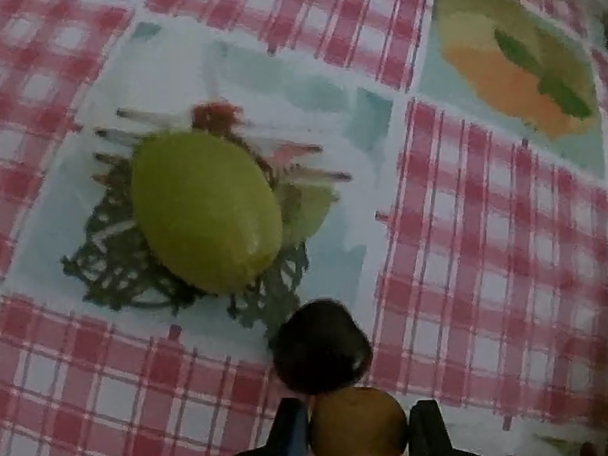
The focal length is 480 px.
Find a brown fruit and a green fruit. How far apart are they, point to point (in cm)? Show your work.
Brown fruit: pixel (359, 428), depth ~ 12.0 cm
Green fruit: pixel (203, 203), depth ~ 11.9 cm
Difference across the image ~ 7.1 cm
Depth difference = 12.0 - 11.9 = 0.1 cm
Straight-line distance = sqrt(difference across the image**2 + depth difference**2) = sqrt(7.1**2 + 0.1**2) = 7.1 cm
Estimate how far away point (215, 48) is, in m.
0.168
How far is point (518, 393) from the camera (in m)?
0.174
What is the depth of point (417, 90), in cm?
19.5
